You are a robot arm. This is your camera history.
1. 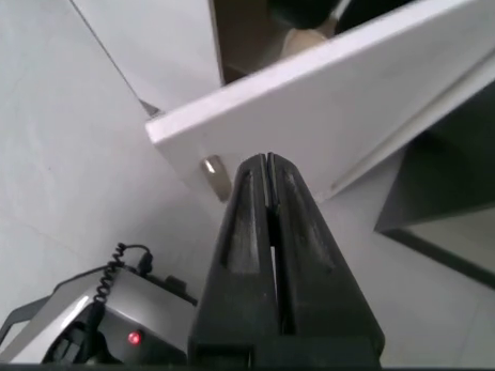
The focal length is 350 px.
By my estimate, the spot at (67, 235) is 100.0 centimeters from the camera.
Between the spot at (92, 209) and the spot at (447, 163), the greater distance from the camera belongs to the spot at (92, 209).
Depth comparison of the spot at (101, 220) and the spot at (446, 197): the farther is the spot at (101, 220).
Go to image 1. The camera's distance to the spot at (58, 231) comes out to 100.6 centimeters.
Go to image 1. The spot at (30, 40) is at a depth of 107.6 centimeters.
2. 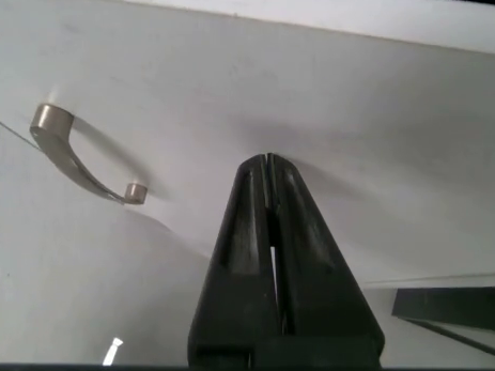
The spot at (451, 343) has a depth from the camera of 89.1 centimeters.
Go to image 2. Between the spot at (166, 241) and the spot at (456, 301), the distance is 68.5 centimeters.
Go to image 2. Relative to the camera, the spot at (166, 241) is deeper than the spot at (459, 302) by 36.7 centimeters.
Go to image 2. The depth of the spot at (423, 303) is 72.4 centimeters.
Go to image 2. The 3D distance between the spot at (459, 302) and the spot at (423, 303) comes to 14.0 centimeters.
